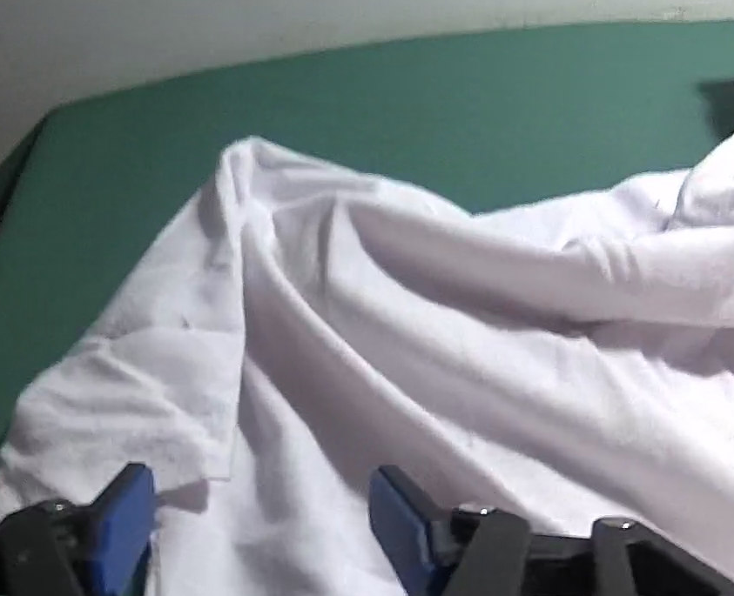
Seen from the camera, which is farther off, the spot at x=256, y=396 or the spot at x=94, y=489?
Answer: spot at x=256, y=396
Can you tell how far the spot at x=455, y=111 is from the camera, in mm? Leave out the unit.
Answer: 403
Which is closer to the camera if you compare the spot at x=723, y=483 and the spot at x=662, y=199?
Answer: spot at x=723, y=483
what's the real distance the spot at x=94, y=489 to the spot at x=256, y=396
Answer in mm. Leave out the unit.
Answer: 71
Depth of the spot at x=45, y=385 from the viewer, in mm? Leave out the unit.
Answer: 224
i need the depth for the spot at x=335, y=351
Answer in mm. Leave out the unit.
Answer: 226
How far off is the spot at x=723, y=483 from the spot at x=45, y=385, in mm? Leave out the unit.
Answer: 252
